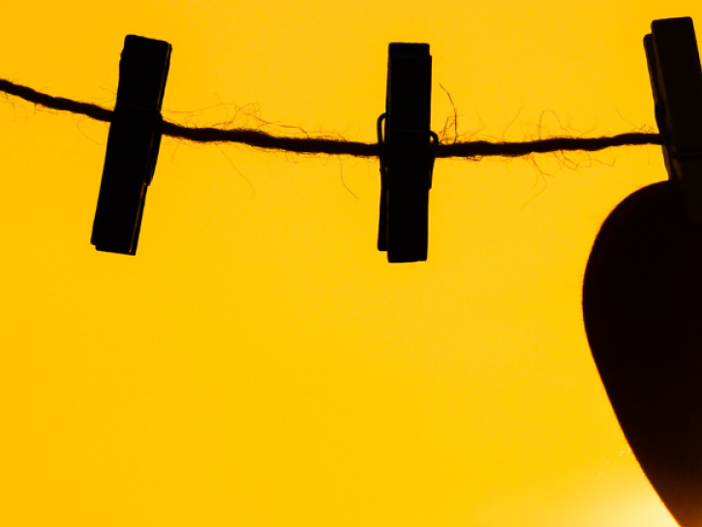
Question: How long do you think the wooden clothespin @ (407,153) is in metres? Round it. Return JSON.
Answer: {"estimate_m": 0.03}

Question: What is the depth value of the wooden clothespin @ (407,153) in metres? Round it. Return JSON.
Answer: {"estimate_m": 0.13}

